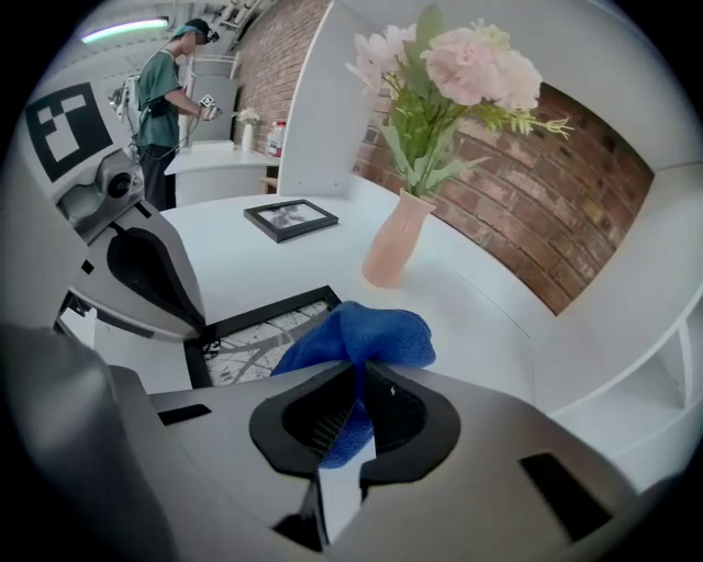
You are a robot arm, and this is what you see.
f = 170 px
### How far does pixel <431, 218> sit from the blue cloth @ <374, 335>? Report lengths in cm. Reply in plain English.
That's roughly 37.5 cm.

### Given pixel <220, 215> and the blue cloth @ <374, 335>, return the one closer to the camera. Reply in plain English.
The blue cloth @ <374, 335> is closest.

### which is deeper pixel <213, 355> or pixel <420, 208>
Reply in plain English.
The farther one is pixel <420, 208>.

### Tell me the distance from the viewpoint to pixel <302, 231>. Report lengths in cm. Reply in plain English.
Estimated at 27.2 cm.

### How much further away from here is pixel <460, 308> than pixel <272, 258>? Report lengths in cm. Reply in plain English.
5.7 cm farther.

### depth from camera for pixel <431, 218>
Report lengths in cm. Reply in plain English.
I'd say 38.3 cm.

